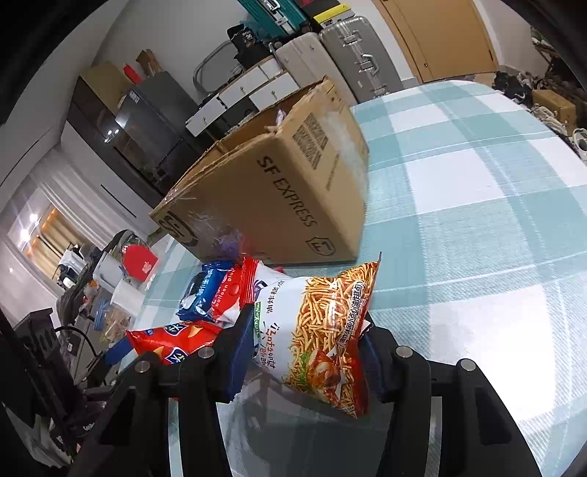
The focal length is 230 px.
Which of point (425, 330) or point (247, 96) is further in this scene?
point (247, 96)

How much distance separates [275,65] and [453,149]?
1.605 m

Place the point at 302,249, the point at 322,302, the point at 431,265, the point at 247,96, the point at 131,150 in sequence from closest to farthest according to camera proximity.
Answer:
1. the point at 322,302
2. the point at 431,265
3. the point at 302,249
4. the point at 247,96
5. the point at 131,150

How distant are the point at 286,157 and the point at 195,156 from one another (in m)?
2.123

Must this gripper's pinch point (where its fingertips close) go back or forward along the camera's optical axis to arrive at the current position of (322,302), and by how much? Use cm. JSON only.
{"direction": "back", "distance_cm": 2.7}

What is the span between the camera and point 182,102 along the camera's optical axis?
159.9 centimetres

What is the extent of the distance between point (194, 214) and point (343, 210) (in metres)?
0.117

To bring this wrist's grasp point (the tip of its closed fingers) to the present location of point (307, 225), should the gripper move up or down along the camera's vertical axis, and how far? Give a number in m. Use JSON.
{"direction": "up", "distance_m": 0.055}

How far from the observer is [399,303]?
127mm

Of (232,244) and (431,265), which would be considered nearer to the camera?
(431,265)

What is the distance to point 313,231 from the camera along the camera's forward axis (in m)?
0.141

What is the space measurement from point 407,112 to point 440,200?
0.672 feet

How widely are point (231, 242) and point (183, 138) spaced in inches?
80.29

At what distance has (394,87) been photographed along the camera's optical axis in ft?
3.656

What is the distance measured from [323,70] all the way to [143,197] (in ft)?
8.450

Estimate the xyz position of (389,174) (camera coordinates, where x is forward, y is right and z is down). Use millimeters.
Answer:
(200, 85, -80)

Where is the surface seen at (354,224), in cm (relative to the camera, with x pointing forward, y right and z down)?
(15.7, 3.7, -2.2)

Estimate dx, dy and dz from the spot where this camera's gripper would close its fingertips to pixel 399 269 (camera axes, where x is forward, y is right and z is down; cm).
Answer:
(1.1, 6.3, -2.7)

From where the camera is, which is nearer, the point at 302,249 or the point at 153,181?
the point at 302,249

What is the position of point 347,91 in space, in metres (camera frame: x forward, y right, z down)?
(1.226, 0.301, -1.123)

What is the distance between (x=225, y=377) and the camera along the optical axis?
0.068m

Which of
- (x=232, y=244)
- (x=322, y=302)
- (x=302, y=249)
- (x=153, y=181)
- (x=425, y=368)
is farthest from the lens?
(x=153, y=181)

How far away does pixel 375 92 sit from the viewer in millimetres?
1175

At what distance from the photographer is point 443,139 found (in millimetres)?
186

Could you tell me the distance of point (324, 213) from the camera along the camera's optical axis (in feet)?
0.411

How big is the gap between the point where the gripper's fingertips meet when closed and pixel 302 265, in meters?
0.067

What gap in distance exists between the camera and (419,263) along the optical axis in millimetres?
134
